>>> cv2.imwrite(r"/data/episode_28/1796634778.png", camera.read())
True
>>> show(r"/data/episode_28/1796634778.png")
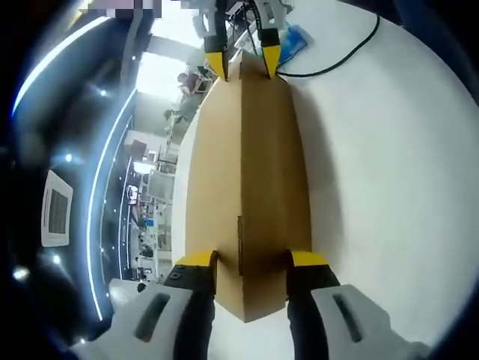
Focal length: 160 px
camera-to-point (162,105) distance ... 14 ft
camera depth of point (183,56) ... 10 ft
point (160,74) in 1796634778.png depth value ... 11 ft
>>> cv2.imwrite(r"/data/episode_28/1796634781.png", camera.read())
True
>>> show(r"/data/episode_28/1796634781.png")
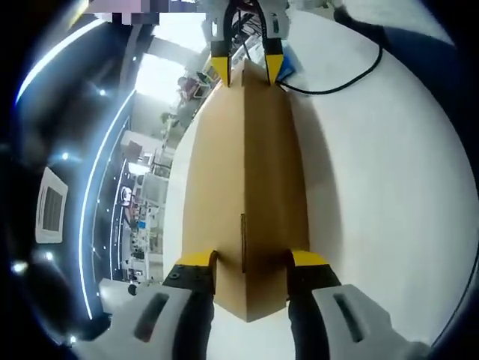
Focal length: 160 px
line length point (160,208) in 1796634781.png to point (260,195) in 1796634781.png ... 8 ft
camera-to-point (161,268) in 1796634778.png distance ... 8 ft
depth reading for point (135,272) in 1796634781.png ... 12 ft
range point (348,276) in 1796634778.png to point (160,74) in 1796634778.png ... 18 ft
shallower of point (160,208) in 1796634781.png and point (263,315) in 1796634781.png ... Point (263,315) in 1796634781.png
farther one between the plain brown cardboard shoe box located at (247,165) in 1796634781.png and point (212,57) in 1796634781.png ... Point (212,57) in 1796634781.png
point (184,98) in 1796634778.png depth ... 10 ft
